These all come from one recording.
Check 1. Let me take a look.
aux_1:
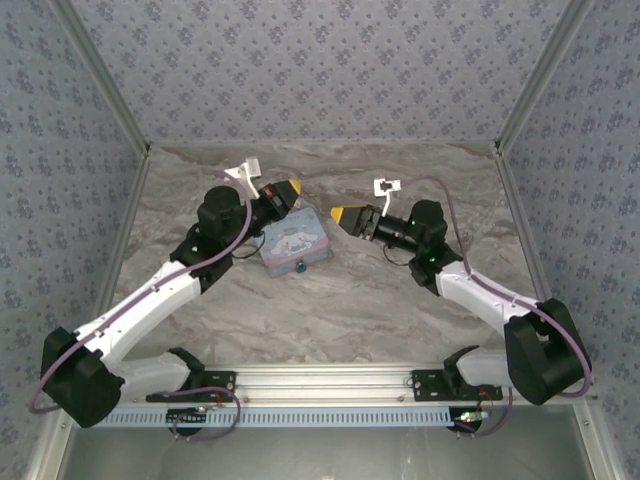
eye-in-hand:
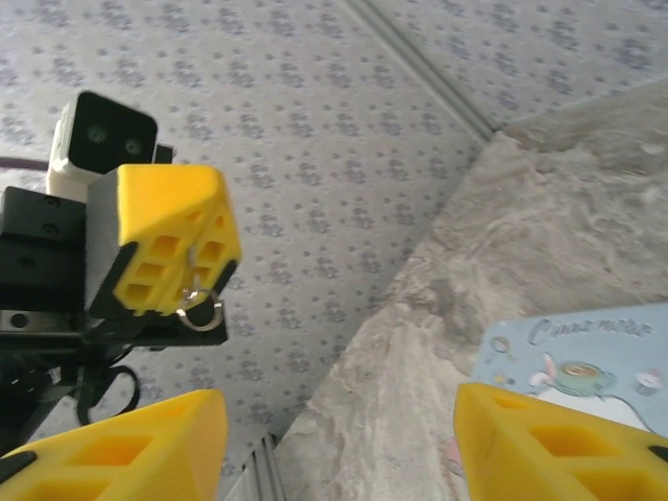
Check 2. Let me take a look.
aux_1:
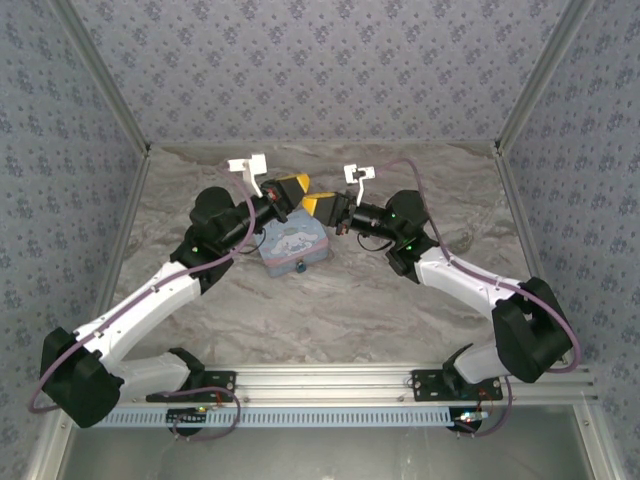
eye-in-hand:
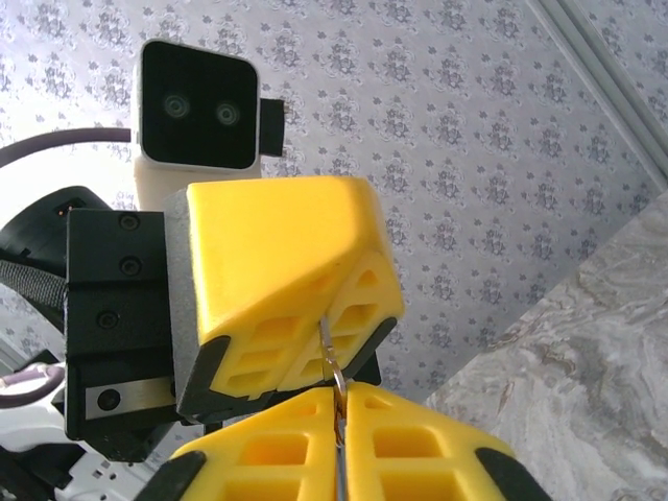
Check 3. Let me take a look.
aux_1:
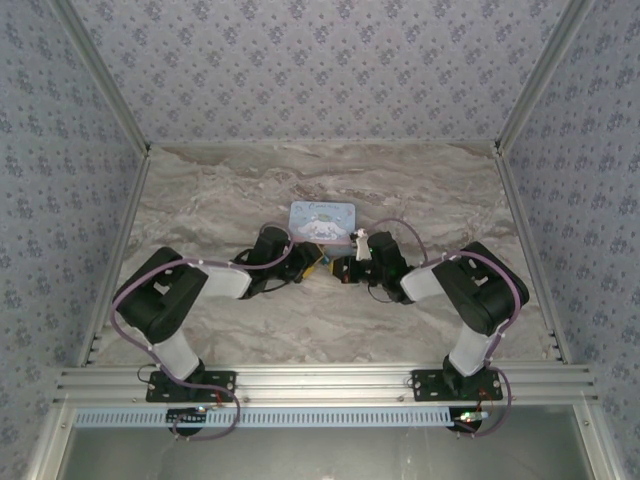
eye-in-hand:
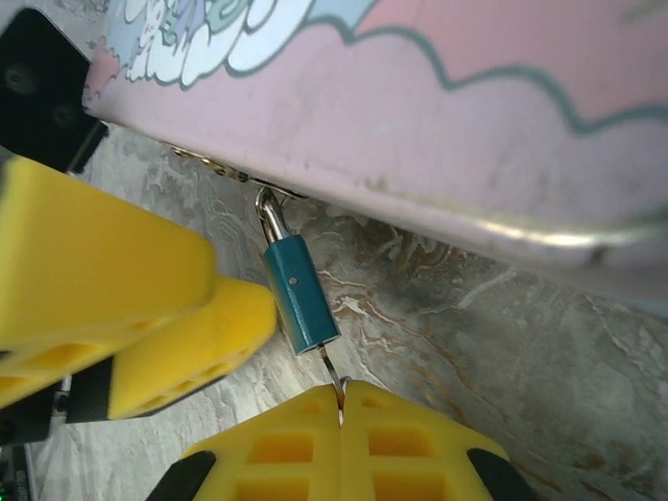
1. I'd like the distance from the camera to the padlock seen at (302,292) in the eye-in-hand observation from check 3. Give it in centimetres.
Roughly 9.3cm.
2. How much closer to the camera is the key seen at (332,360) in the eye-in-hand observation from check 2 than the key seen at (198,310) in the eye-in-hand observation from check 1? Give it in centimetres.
8.8cm.
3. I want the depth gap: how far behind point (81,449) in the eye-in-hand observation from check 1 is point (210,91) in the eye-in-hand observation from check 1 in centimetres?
Roughly 61.4cm.
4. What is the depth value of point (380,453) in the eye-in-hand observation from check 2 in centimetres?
Roughly 7.1cm.
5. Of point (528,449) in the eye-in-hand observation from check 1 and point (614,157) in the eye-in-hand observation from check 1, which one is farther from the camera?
Point (614,157) in the eye-in-hand observation from check 1.
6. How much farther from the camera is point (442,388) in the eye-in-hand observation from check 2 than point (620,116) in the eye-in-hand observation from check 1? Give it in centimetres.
14.0cm.
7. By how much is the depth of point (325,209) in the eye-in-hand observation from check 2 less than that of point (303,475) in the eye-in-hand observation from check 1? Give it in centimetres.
50.3cm.
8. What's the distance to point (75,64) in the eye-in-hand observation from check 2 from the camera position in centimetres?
Roughly 61.0cm.
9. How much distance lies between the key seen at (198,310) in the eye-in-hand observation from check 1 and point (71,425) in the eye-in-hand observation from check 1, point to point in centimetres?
Roughly 57.7cm.
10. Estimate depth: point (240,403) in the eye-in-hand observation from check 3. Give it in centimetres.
Roughly 16.2cm.
